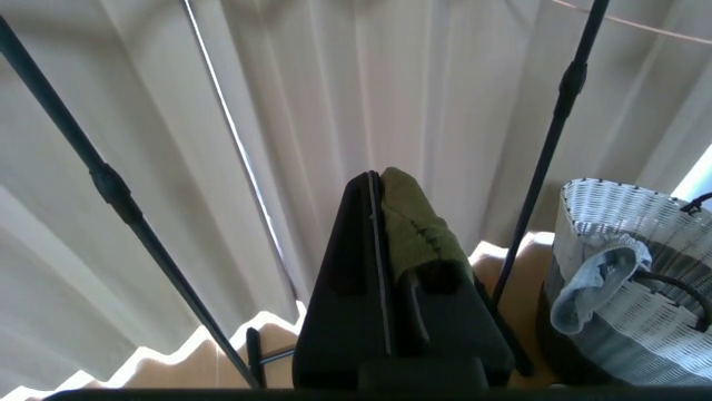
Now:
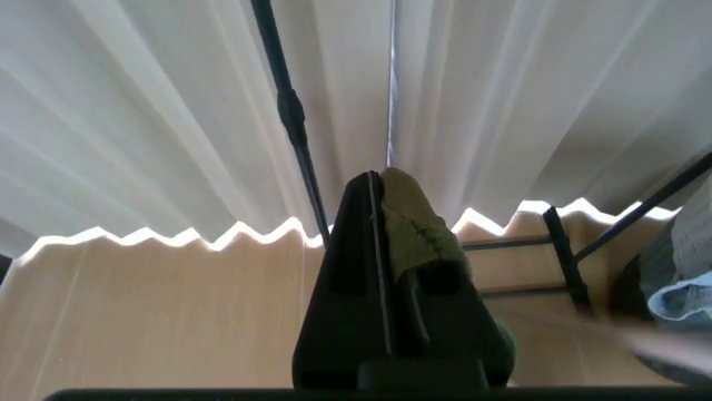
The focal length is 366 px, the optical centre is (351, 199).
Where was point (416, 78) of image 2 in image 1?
[263, 148]
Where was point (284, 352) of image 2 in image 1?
out of view
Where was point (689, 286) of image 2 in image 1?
[573, 294]
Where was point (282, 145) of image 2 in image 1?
hidden
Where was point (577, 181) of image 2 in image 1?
[472, 222]
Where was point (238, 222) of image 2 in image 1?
[139, 347]
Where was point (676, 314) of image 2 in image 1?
[577, 327]
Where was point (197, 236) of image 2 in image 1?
[90, 379]
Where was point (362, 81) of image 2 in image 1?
[218, 163]
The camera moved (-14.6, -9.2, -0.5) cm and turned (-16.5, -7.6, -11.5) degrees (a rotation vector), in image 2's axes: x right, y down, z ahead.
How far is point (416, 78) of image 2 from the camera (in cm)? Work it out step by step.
In image 1: (263, 148)
Lens distortion: small
Without the rotation = (263, 148) rotated by (16.5, 7.6, 11.5) degrees = (331, 22)
Shift in x = 331 - 416 = -85 px
Pixels from centre = 331 - 351 = -20 px
Depth = (focal length * move right - pixels from centre * move ahead) / shift = (366 * (-14.6) - (-20) * (-0.5)) / (-85) = (-5343.6 - 10) / (-85) = -5353.6 / (-85) = 63.0 cm
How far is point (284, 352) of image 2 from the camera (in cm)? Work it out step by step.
In image 1: out of view, so can't triangulate
Estimated depth: about 110.4 cm
